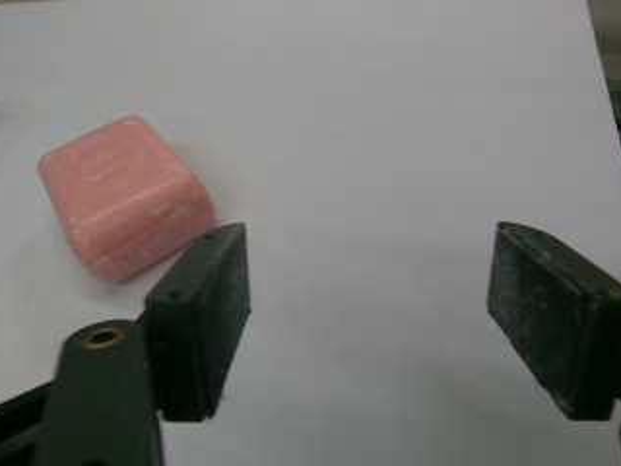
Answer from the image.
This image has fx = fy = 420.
line length the surface at x=45, y=45 to the surface at x=521, y=136: 419 millimeters
depth at the surface at x=113, y=84: 302 millimeters
deeper object, the surface at x=45, y=45 vs the surface at x=354, y=369: the surface at x=45, y=45
depth reading for the surface at x=237, y=437: 119 millimeters
